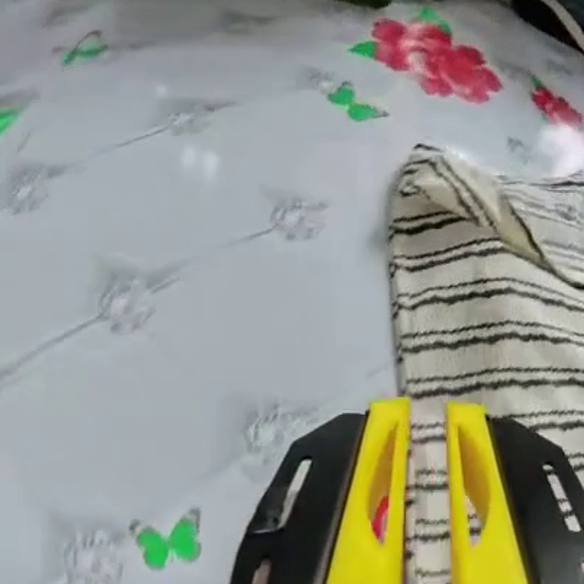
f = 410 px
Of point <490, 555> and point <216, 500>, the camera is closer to point <490, 555>.
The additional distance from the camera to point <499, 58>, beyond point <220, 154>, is 0.128 m.
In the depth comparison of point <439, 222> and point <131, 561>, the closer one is point <131, 561>.
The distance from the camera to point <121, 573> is 0.185 m.
